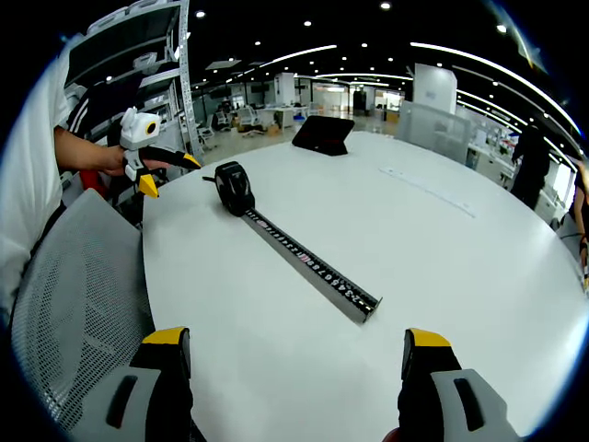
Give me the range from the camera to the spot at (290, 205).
33.7 cm
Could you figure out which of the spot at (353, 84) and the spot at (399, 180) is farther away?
The spot at (353, 84)
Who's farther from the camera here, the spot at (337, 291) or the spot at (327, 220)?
The spot at (327, 220)
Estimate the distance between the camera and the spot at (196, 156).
94.8 cm
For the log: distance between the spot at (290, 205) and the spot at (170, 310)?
25.0 cm
